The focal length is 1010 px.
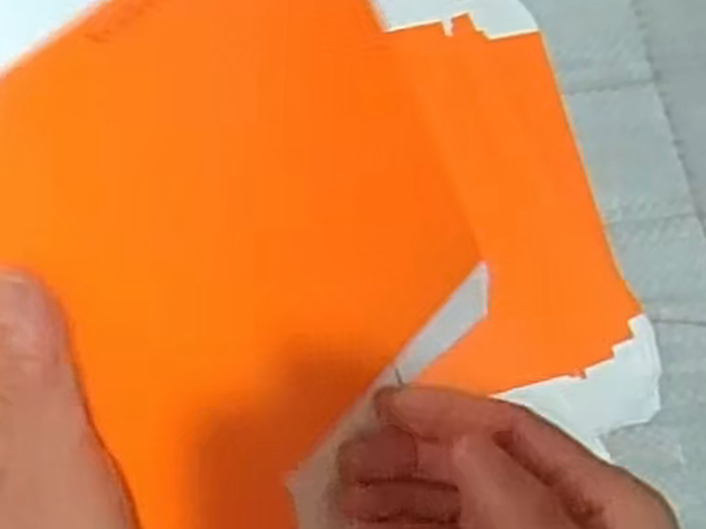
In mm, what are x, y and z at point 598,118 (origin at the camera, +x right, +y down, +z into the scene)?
(102, -63, 458)

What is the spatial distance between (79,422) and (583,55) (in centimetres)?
30.4

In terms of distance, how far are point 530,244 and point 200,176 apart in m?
0.189

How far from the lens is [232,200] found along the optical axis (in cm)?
27.2

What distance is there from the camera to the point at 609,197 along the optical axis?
453 millimetres

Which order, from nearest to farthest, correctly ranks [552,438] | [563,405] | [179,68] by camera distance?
[179,68]
[552,438]
[563,405]

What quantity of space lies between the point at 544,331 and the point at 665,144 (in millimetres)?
111

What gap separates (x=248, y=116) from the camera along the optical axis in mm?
264

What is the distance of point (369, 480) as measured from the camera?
337 millimetres

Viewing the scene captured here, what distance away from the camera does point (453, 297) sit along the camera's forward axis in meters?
0.338

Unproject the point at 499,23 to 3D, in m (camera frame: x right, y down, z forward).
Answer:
(0.062, -0.107, 0.460)

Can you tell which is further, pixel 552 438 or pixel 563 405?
pixel 563 405

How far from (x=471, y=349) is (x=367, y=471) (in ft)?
0.261

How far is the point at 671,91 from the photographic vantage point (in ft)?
1.545

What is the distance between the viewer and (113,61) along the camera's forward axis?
234 mm

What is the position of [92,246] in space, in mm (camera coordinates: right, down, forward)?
(-67, -4, 253)

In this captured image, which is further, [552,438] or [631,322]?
[631,322]

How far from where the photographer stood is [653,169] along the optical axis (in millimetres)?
461

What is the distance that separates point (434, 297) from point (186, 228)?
94 mm

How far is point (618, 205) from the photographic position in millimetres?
453

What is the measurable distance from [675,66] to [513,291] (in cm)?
14.1

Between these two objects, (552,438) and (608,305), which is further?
(608,305)

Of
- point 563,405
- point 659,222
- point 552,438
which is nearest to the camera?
point 552,438
